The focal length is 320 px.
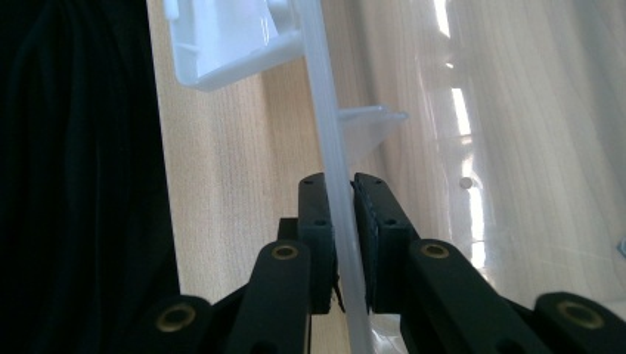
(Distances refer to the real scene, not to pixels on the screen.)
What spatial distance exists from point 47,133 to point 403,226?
0.617ft

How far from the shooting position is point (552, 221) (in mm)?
167

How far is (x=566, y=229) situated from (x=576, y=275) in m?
0.024

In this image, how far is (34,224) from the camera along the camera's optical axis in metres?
0.161

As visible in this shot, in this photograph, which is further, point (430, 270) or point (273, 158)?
point (273, 158)

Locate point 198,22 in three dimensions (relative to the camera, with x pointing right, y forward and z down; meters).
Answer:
(-0.039, 0.109, -0.053)

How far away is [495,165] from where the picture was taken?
0.554 ft

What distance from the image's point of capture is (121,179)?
0.193 m

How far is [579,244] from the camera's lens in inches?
6.53

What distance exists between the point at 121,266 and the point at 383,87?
7.48 inches

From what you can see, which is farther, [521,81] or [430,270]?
[521,81]

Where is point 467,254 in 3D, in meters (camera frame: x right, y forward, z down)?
(0.080, 0.166, 0.040)

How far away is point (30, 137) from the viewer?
16.0cm

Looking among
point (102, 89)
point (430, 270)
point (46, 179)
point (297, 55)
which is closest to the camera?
point (430, 270)

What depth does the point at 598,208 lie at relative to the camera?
0.167 meters

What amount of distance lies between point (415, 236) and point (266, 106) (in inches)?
4.81

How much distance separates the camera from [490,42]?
0.570ft
